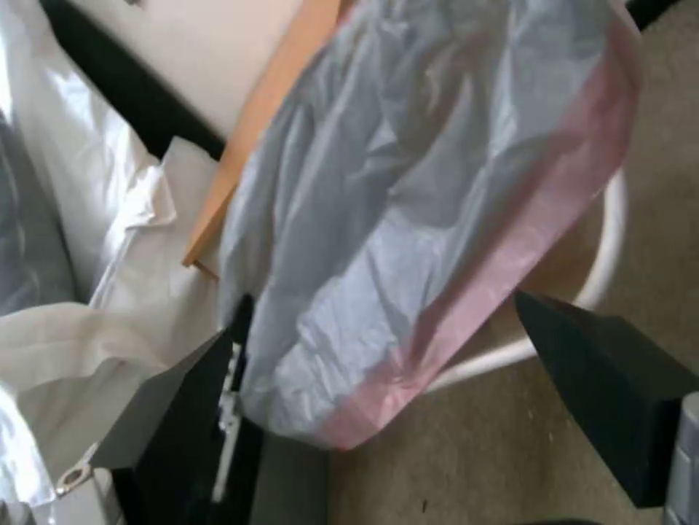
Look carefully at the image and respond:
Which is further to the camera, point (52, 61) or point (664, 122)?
point (52, 61)

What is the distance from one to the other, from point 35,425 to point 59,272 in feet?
1.145

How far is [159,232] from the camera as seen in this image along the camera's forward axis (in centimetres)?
63.0

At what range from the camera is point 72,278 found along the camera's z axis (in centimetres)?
65.7

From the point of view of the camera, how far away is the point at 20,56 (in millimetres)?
610

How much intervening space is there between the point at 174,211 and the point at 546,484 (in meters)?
0.662

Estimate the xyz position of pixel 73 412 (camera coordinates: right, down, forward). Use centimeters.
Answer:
(-32.2, 12.7, 40.8)

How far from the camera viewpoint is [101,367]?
433 mm

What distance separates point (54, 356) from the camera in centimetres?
40.4

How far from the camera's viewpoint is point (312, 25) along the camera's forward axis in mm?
429

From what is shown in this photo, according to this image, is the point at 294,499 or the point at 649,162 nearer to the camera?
the point at 649,162

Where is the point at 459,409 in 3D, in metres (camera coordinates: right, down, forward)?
(0.175, 0.174, 0.575)

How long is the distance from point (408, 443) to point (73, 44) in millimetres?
831

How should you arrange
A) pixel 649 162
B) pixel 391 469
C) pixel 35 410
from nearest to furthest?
pixel 35 410
pixel 649 162
pixel 391 469

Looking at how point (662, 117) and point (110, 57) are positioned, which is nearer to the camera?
point (662, 117)

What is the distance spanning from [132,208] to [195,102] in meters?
0.241

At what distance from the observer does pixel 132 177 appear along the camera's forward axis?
0.660 metres

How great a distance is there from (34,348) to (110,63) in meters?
0.479

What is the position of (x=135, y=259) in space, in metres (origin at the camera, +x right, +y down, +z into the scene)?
(-0.363, -0.009, 0.596)

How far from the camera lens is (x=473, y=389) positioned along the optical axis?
570mm

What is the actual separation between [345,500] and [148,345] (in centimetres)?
42.1

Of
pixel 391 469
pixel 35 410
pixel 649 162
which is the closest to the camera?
pixel 35 410

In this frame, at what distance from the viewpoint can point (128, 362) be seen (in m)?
0.462
